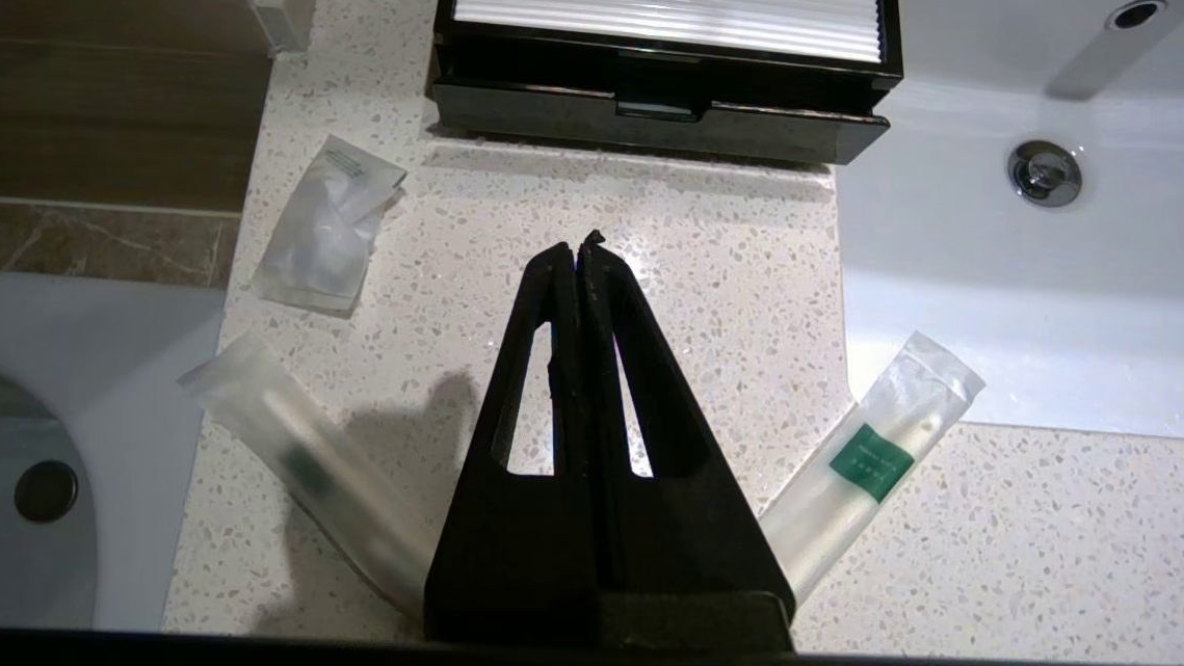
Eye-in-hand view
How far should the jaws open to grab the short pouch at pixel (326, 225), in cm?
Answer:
4.8 cm
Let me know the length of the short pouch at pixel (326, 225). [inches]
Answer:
3.2 in
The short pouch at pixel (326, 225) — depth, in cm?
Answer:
32.1 cm
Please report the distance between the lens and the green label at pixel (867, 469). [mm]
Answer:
310 mm
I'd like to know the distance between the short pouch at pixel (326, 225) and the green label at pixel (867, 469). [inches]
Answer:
10.9 in
